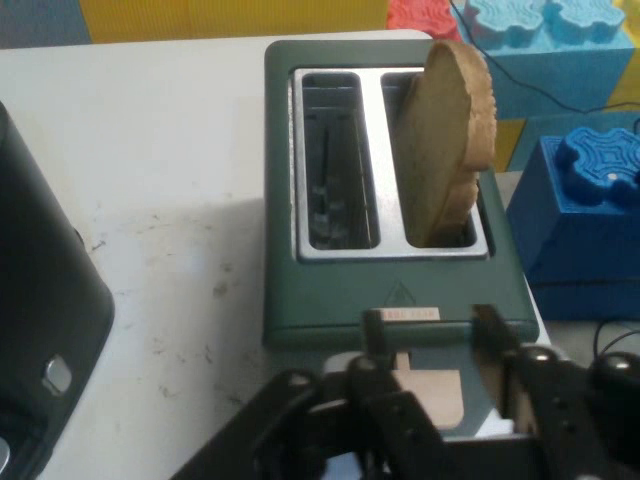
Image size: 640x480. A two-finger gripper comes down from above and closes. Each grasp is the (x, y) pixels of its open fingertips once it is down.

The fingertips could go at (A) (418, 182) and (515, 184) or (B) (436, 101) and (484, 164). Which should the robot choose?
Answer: A

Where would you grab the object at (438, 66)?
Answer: [[417, 123], [496, 116]]

